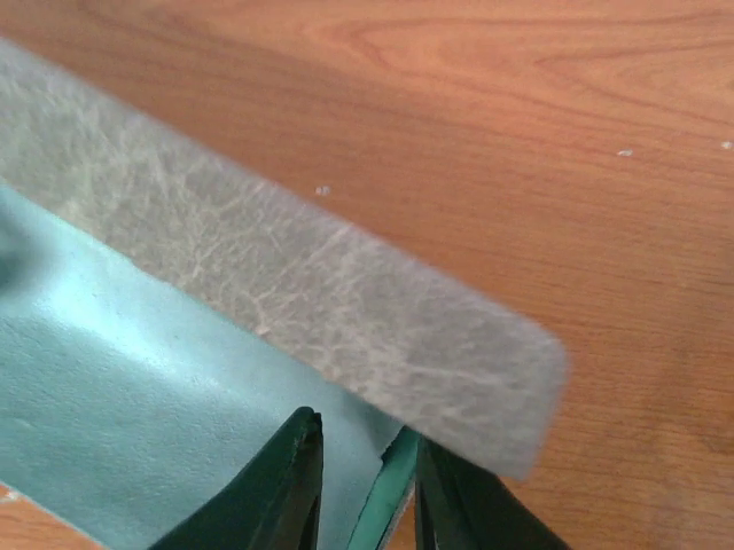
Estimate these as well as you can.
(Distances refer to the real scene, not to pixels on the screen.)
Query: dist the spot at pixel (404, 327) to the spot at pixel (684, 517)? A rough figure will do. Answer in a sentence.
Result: I'd say 0.10 meters.
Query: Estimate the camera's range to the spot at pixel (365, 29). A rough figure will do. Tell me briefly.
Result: Somewhere near 0.16 meters.
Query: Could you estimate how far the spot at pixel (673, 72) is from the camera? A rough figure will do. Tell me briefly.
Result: 0.16 meters, roughly.
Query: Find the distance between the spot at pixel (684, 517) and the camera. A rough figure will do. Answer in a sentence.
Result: The spot at pixel (684, 517) sits about 0.12 meters away.
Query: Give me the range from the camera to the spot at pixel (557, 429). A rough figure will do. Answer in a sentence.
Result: It's roughly 0.13 meters from the lens.
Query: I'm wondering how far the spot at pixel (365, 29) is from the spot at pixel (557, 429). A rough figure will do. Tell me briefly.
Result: Roughly 0.15 meters in a straight line.
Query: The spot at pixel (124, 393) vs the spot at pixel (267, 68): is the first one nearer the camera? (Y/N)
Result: Y.
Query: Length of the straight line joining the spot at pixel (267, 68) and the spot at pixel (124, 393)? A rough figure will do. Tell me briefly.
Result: Estimated: 0.11 meters.
